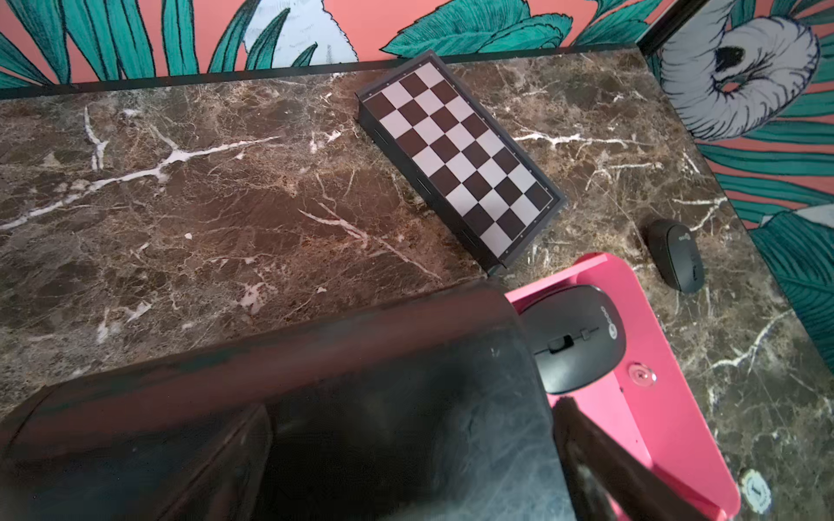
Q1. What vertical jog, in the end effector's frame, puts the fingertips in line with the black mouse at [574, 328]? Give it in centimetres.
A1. down by 3.4 cm

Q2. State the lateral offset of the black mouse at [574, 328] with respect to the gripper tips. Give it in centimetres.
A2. right by 10.4 cm

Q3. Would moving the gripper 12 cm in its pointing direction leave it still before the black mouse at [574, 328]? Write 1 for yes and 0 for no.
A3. 0

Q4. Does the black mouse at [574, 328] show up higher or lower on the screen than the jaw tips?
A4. higher

